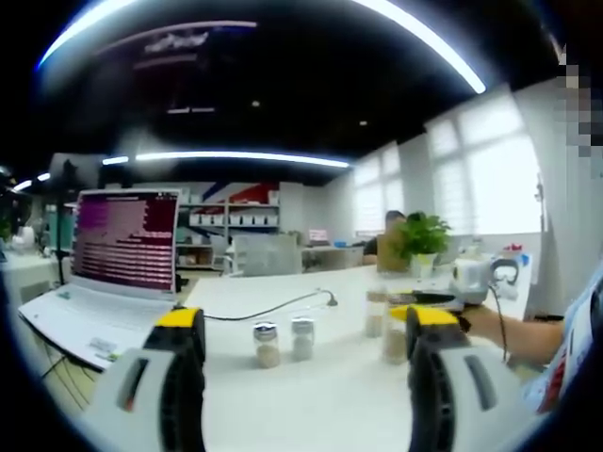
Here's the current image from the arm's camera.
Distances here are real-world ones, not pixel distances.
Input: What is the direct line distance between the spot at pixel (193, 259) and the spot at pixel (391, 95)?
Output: 5.53 metres
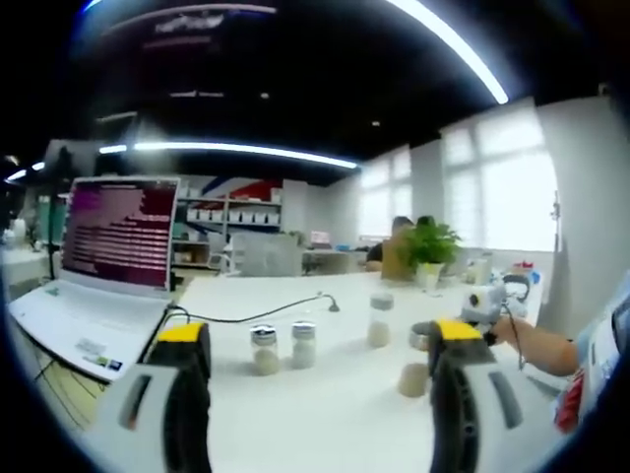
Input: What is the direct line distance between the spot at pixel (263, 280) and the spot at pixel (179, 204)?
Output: 3.17 metres
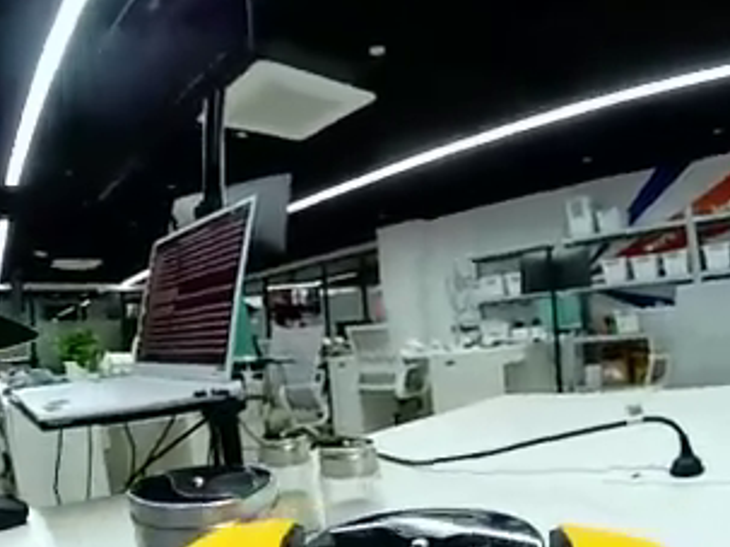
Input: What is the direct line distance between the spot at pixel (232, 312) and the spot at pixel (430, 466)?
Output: 0.31 metres
